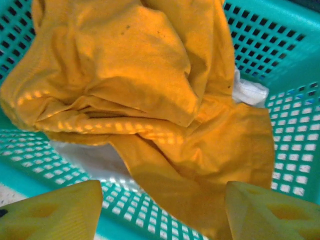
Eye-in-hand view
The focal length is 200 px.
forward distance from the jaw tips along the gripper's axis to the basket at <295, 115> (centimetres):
12.3
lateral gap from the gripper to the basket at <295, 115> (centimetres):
right by 14.3
